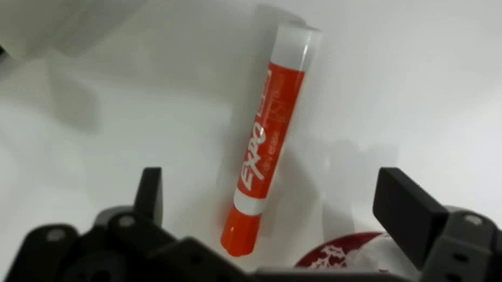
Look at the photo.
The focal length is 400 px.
Q: The slim red-and-white plastic marker: how long? Round it.
A: 12 centimetres
Q: Measured side to side, is the slim red-and-white plastic marker larger than 3.2 centimetres? Reply YES or NO.
A: NO
